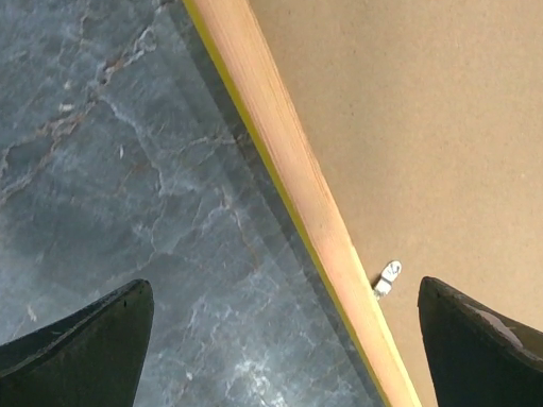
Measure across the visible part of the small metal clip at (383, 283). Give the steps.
Physical size ≈ 1.9 cm
Opposite edges: (376, 297), (397, 261)
Apparent size = √((397 - 376)² + (297 - 261)²) = 42 px
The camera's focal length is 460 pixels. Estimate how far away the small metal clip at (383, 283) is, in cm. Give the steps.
Depth = focal length · physical size / apparent size = 460 · 1.9 / 42 = 20.8 cm
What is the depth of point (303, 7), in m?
0.149
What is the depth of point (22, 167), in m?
0.150
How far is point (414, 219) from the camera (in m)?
0.200
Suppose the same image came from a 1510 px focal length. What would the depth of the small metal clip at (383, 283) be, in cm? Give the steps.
Depth = focal length · physical size / apparent size = 1510 · 1.9 / 42 = 68.3 cm
